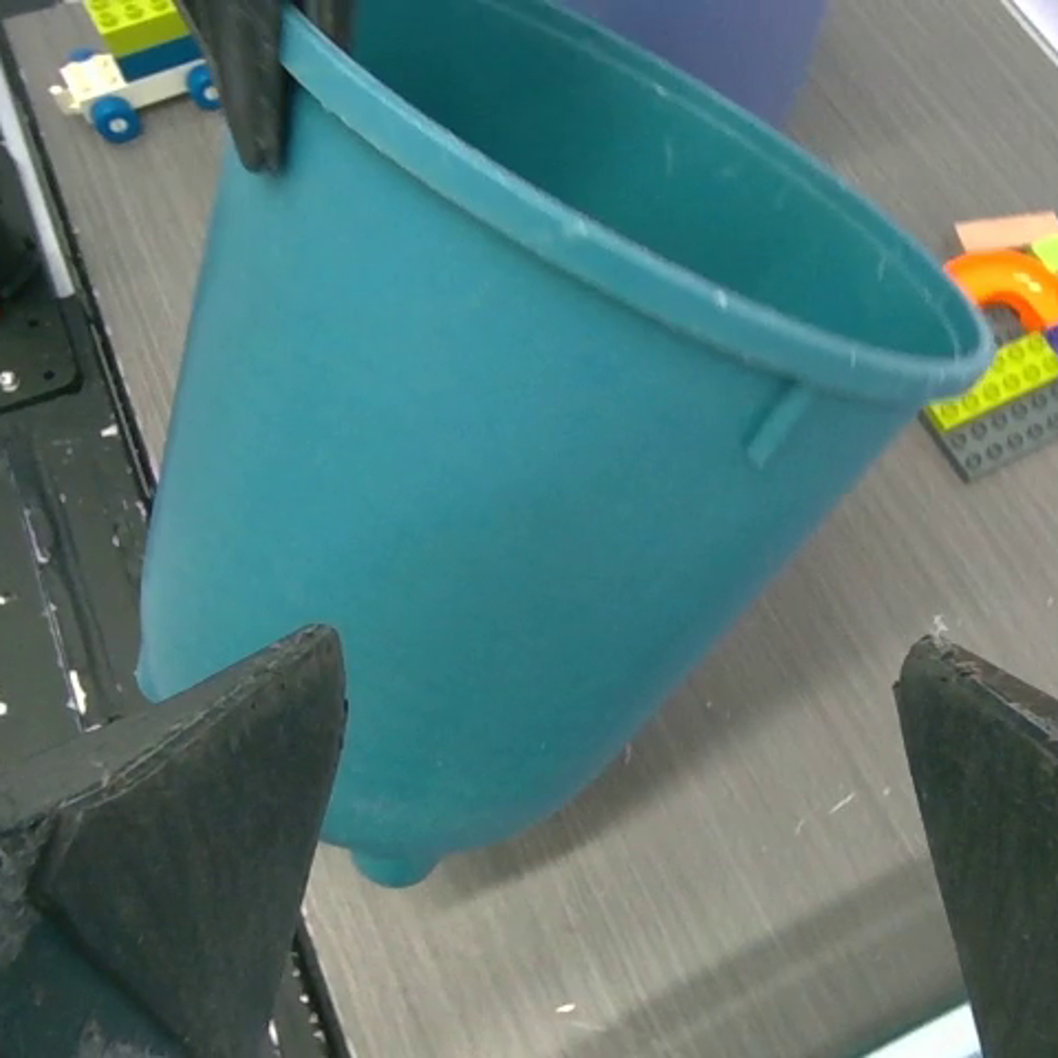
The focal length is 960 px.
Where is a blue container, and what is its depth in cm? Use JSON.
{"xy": [576, 340], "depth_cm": 20.5}
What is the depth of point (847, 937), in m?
0.47
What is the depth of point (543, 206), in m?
0.18
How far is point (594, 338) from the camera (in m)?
0.20
